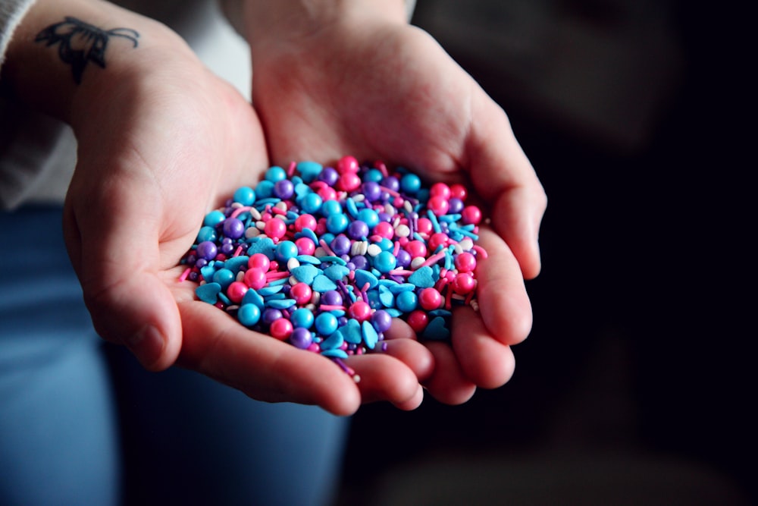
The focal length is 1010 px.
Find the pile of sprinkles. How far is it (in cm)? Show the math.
Location: (339, 256)
Edges: (183, 261), (485, 252)
Apparent span = sqrt((485 - 183)**2 + (261 - 252)**2) = 302 px
Actual span ~ 10.5 cm
Distance from the camera = focal length * actual span / apparent span = 1010 * 10.5 / 302 = 35.1 cm
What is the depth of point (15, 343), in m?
0.351
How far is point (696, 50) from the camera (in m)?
0.503
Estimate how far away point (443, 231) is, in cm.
36.8
